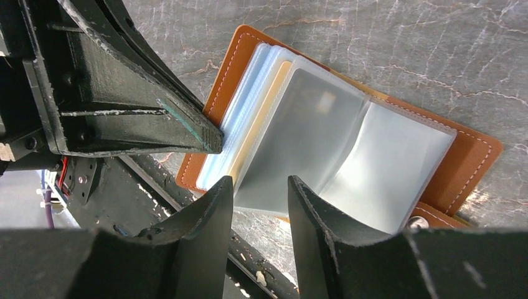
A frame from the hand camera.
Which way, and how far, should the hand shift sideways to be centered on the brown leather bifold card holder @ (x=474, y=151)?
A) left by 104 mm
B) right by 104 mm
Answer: B
